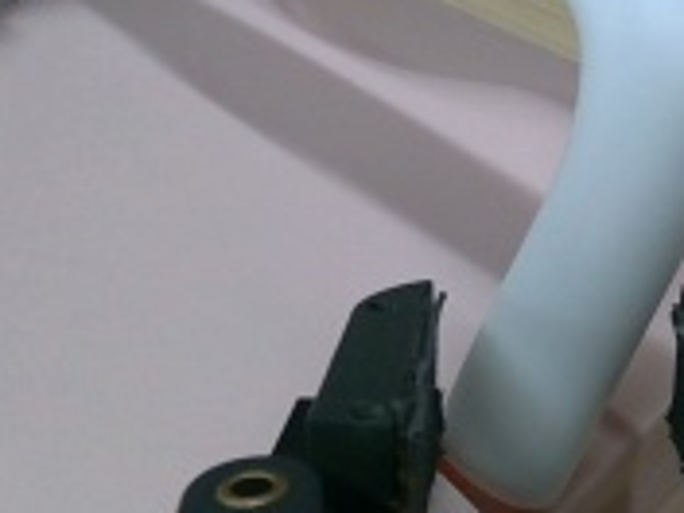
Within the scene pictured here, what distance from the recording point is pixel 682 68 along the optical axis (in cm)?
9.0

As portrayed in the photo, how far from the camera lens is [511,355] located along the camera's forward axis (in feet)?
0.307

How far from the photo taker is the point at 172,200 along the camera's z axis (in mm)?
165

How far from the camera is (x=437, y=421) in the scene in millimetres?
87

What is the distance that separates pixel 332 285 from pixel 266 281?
12 mm

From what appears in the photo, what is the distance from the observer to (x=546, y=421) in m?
0.097

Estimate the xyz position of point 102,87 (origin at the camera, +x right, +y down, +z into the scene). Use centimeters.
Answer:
(-5.0, -3.6, 19.5)

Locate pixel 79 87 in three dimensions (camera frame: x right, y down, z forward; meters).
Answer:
(-0.056, -0.036, 0.197)

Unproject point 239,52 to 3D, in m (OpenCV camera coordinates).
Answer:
(-0.021, -0.044, 0.191)

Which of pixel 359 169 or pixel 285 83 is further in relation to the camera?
pixel 285 83

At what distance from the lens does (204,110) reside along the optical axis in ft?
0.593

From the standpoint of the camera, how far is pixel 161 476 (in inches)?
4.72

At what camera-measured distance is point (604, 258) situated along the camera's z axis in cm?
9.5

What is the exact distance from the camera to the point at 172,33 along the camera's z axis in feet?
0.663

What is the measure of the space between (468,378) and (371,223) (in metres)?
0.058

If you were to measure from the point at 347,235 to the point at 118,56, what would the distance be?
0.274 ft

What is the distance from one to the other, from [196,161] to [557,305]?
0.095 meters

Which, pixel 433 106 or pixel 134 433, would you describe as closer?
pixel 134 433

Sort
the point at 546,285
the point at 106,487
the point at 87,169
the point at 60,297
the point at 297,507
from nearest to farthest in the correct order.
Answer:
the point at 297,507
the point at 546,285
the point at 106,487
the point at 60,297
the point at 87,169

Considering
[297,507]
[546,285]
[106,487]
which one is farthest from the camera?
[106,487]

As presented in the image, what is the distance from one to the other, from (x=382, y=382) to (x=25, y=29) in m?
0.175

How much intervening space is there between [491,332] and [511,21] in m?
0.383
